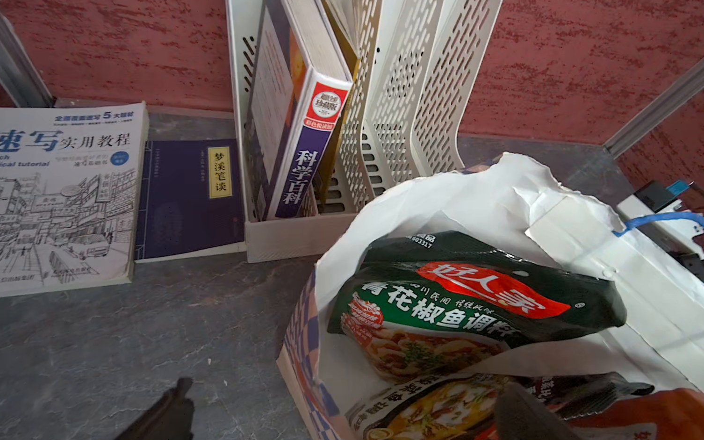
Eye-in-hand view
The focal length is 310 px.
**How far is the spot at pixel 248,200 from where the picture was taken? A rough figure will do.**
Depth: 39cm.

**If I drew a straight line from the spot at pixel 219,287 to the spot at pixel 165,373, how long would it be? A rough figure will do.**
About 10cm apart.

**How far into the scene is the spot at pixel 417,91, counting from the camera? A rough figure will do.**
That's 44cm.

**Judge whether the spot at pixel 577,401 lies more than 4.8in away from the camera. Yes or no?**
yes

